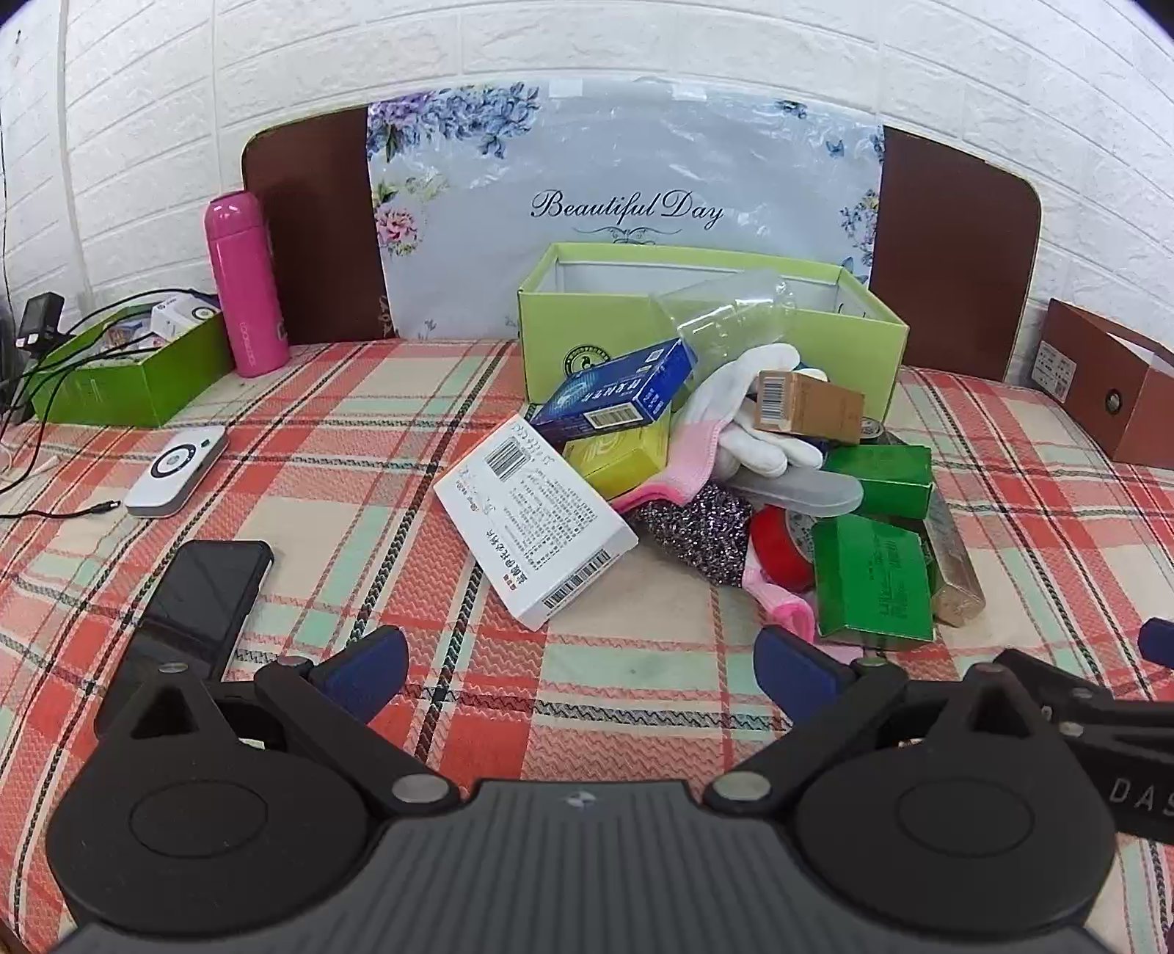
To reach the black phone starting at the white glove, which would be the wrong way to move in the image, left or right?
right

Starting from the middle of the photo, should the arm slide right or left to avoid the black phone?
right

If a second camera were placed far out along the first camera's view direction, facing back at it, which object would it see as more distant, the pink flask or the white glove?
the white glove

